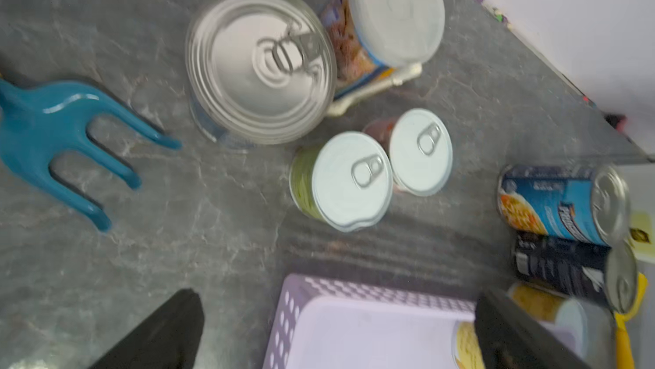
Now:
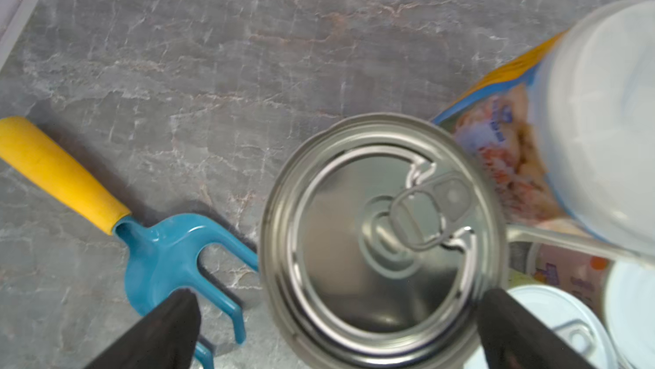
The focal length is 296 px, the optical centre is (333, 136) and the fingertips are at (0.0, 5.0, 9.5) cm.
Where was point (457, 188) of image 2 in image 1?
[313, 41]
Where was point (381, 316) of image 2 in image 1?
[266, 107]
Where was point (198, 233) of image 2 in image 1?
[85, 102]
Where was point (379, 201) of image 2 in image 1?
[266, 41]
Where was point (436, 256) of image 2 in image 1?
[299, 77]
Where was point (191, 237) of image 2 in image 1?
[77, 105]
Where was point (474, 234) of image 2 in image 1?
[321, 67]
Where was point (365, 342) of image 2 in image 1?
[256, 119]
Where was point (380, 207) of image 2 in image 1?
[266, 45]
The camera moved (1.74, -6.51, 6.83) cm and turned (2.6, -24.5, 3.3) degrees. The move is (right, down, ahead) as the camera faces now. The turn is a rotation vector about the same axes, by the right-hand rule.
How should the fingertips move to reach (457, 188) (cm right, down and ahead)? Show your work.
In image 1: (313, 41)
Lens distortion: small, but non-square pixels can throw off triangulation
Depth by eye ≈ 10.5 cm
Right of the camera = (x - centre x) × depth / focal length = (457 - 333) × 10.5 / 296 = 4.4 cm
Down from the camera = (y - centre y) × depth / focal length = (188 - 136) × 10.5 / 296 = 1.8 cm
From the fingertips = (right, down, depth) - fingertips = (4.4, 1.8, 10.5) - (0.0, 5.0, 9.5) = (4.4, -3.2, 1.0) cm
Between the fingers? no
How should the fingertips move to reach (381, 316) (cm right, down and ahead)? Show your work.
In image 1: (266, 107)
Lens distortion: small
With the camera's turn undone = (266, 107) rotated by (-2.6, 24.5, -3.3) degrees = (393, 121)
Parallax in y = 121 - 316 = -195 px
Pixels from centre = 121 - 136 = -15 px
Depth = (focal length × move down - pixels from centre × move ahead) / parallax = (296 × (-6.51) - (-15) × 6.83) / (-195) = (-1926.96 - (-102.45)) / (-195) = -1824.51 / (-195) = 9.4 cm
Right of the camera ≈ 1.5 cm
Down from the camera ≈ 5.3 cm
From the fingertips = (right, down, depth) - fingertips = (1.5, 5.3, 9.4) - (0.0, 5.0, 9.5) = (1.5, 0.3, -0.1) cm
Between the fingers? yes
